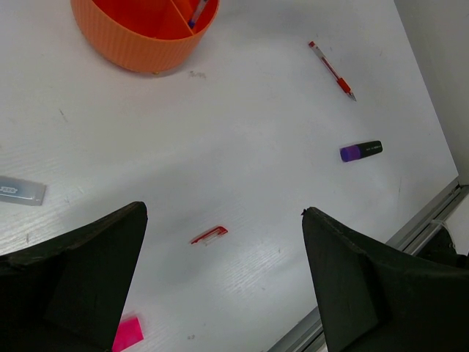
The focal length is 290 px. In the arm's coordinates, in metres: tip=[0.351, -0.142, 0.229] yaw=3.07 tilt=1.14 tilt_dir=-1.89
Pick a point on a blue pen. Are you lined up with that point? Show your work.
Blue pen: pixel (196, 16)
Going straight down, the gripper lands at: (145, 223)
Error right in the image: about 0.024 m
Error up in the image: about 0.224 m
Image right, in the arm's axes = (cos(yaw), sin(yaw)) = (cos(3.07), sin(3.07)) = (-0.997, 0.072)
Image up, in the arm's axes = (-sin(yaw), cos(yaw)) = (-0.072, -0.997)
Move = error right * image right + error up * image up = 0.024 * (-0.997, 0.072) + 0.224 * (-0.072, -0.997) = (-0.040, -0.222) m
Target = tip + move = (0.351, -0.142) + (-0.040, -0.222) = (0.311, -0.364) m
Length of the move = sqrt((-0.040)^2 + (-0.222)^2) = 0.226 m
Lined up (within 0.02 m)? 0.226 >= 0.02, so no
